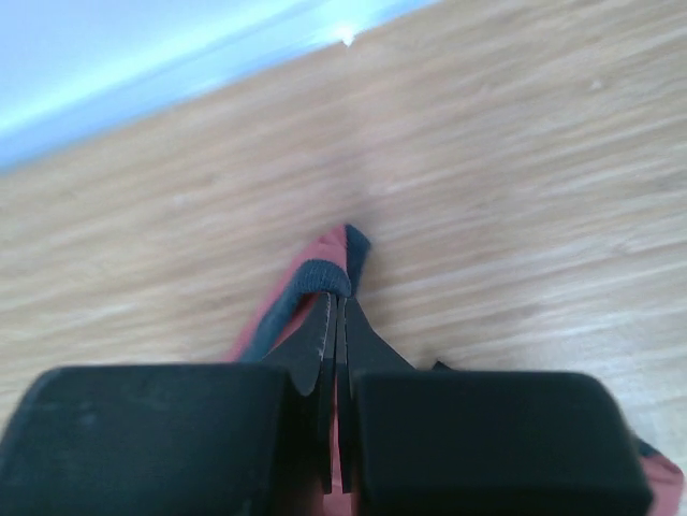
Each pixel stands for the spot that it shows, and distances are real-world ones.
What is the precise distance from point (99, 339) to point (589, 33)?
0.992 ft

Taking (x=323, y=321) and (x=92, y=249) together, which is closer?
(x=323, y=321)

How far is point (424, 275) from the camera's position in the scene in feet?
0.66

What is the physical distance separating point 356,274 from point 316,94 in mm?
98

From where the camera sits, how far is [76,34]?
0.24m

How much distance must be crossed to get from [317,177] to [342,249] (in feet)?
0.14

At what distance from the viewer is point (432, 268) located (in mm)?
199

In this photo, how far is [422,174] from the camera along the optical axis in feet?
0.67

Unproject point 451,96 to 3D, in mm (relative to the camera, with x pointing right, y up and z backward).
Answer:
(52, 78, -203)

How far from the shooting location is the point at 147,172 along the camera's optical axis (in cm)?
24.6

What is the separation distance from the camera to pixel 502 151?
195 millimetres

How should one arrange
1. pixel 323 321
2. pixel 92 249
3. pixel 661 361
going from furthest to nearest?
pixel 92 249 > pixel 661 361 > pixel 323 321

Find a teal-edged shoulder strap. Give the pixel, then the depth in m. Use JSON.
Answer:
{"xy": [317, 275], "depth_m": 0.196}

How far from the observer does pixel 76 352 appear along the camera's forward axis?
0.818ft

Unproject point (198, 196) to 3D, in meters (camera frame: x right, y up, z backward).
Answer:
(-0.083, 0.034, -0.236)

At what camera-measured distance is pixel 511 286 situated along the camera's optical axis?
0.19 meters

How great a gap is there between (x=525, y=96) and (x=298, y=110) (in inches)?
4.43

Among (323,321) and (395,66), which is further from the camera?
(395,66)
